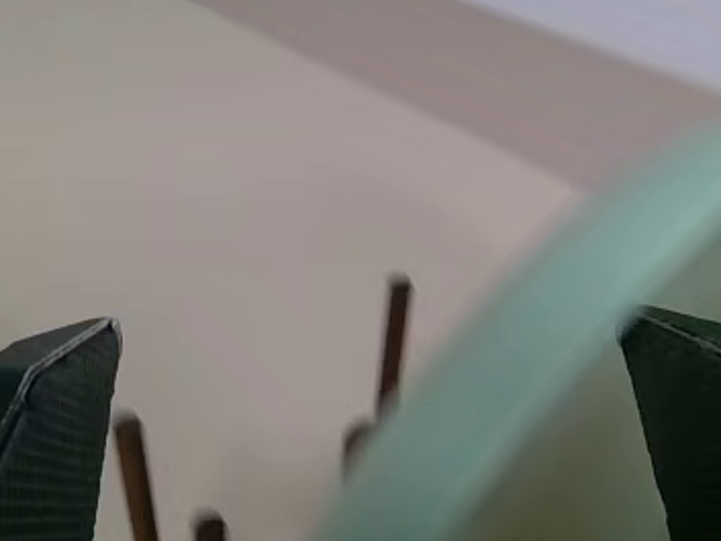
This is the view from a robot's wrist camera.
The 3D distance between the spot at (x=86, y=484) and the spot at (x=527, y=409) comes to 5cm.
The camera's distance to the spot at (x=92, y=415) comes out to 9cm.
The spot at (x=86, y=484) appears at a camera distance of 9cm.
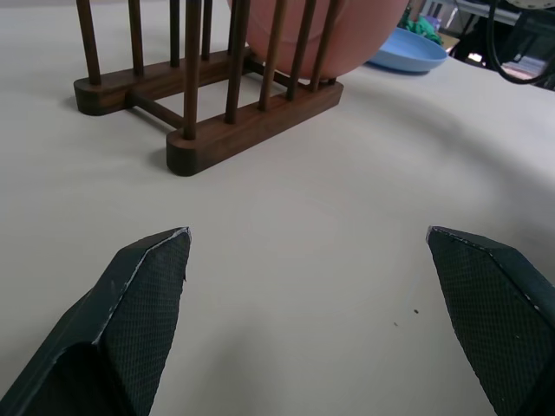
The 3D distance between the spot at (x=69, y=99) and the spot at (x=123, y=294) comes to 26cm.
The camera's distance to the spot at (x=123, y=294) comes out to 6cm.
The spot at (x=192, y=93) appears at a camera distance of 20cm.
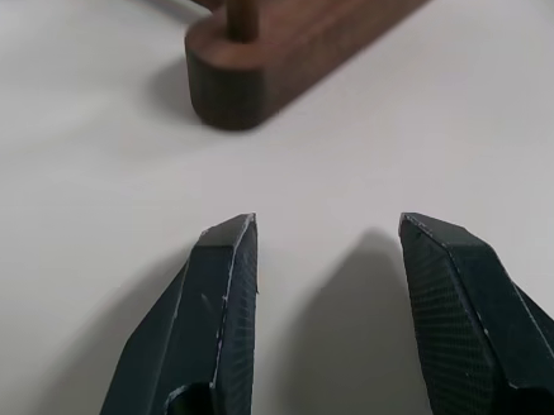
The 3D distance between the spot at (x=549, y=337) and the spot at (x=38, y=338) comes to 9cm.
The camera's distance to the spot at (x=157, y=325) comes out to 7cm.
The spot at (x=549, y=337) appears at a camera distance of 7cm.
